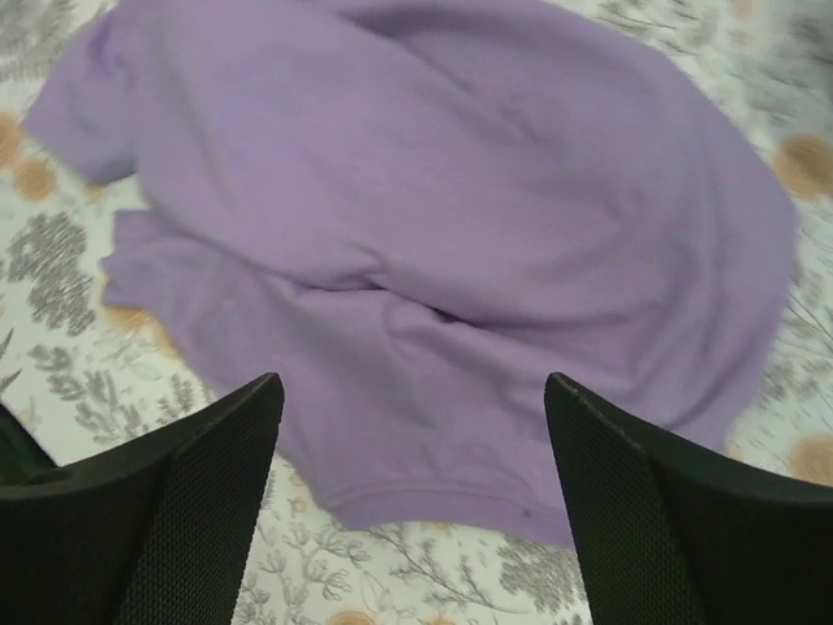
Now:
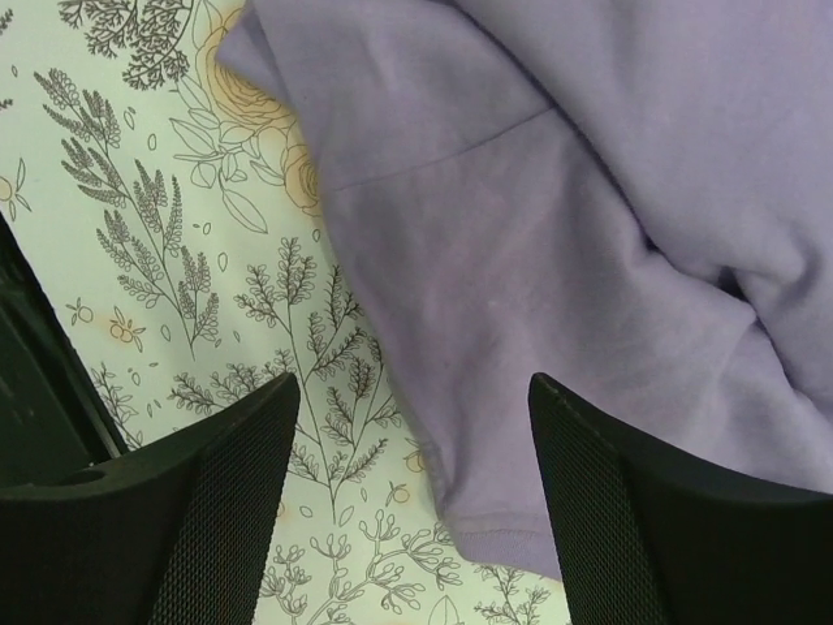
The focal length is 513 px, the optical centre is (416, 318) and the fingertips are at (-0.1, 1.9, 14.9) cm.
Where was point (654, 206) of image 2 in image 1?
[285, 268]
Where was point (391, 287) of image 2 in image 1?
[224, 374]
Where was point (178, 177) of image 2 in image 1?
[107, 370]
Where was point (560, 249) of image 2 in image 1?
[274, 309]
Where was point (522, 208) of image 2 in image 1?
[248, 299]
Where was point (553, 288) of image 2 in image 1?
[291, 331]
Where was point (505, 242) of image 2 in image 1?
[252, 320]
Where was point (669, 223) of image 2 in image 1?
[301, 272]
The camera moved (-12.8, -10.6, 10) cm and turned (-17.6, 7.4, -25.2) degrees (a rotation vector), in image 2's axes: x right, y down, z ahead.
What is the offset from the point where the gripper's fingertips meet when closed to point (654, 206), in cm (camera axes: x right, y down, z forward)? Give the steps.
In image 1: (285, 268)
Lens distortion: small
Without the rotation = (285, 268) rotated by (17.6, -7.4, 25.2) degrees = (273, 21)
Parallax in x = 273 - 654 = -381 px
Pixels from centre = 273 - 416 = -143 px
Depth = (focal length * move right - pixels from centre * move ahead) / parallax = (513 * (-12.8) - (-143) * 10) / (-381) = (-6566.4 - (-1430)) / (-381) = -5136.4 / (-381) = 13.5 cm
Right of the camera = (x - centre x) * depth / focal length = (654 - 416) * 13.5 / 513 = 6.3 cm
Down from the camera = (y - centre y) * depth / focal length = (206 - 318) * 13.5 / 513 = -2.9 cm
From the fingertips = (right, down, depth) - fingertips = (6.3, -2.9, 13.5) - (-0.1, 1.9, 14.9) = (6.4, -4.8, -1.4) cm
Would the fingertips close on that exact spot? no
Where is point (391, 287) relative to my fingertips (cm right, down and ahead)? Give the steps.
In image 1: (224, 374)
Lens distortion: small
Without the rotation = (224, 374) rotated by (17.6, -7.4, 25.2) degrees = (166, 105)
Parallax in x = 166 - 391 = -225 px
Pixels from centre = 166 - 416 = -250 px
Depth = (focal length * move right - pixels from centre * move ahead) / parallax = (513 * (-12.8) - (-250) * 10) / (-225) = (-6566.4 - (-2500)) / (-225) = -4066.4 / (-225) = 18.1 cm
Right of the camera = (x - centre x) * depth / focal length = (391 - 416) * 18.1 / 513 = -0.9 cm
Down from the camera = (y - centre y) * depth / focal length = (287 - 318) * 18.1 / 513 = -1.1 cm
From the fingertips = (right, down, depth) - fingertips = (-0.9, -1.1, 18.1) - (-0.1, 1.9, 14.9) = (-0.8, -3.0, 3.2) cm
Would the fingertips close on that exact spot? no
